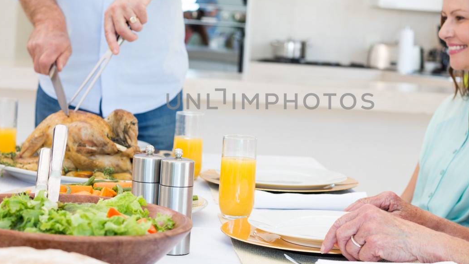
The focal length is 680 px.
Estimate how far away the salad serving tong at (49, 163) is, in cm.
96.7
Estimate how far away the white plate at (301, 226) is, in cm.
118.8
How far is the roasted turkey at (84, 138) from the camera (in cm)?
148.3
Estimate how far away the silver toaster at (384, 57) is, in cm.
592.2
